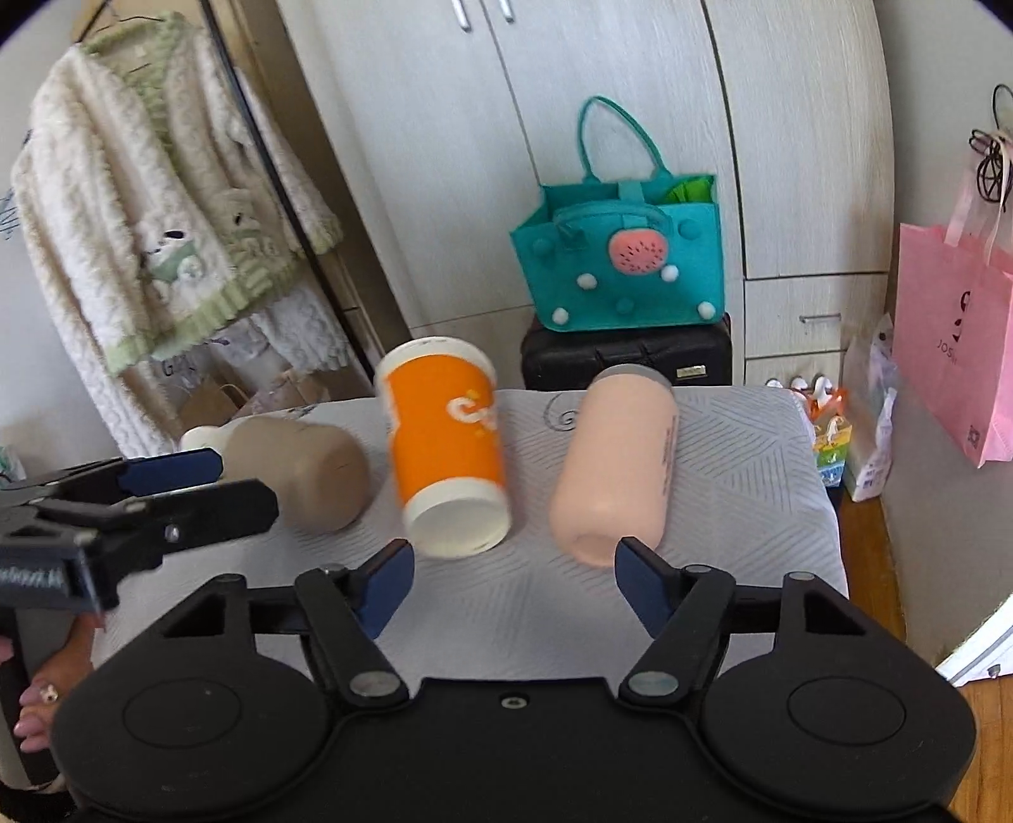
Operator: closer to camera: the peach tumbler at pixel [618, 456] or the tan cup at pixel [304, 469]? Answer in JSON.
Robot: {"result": "peach tumbler"}
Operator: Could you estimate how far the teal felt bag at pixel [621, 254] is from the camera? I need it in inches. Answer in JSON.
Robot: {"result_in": 23.0}
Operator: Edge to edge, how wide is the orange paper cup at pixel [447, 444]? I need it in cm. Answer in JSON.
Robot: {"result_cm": 7.0}
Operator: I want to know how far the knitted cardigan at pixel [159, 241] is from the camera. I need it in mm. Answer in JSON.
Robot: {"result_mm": 538}
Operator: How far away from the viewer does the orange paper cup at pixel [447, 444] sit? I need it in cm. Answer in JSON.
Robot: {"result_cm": 26.9}
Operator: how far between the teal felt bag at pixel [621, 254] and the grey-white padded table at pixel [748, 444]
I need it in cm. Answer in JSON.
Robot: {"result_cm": 38.8}
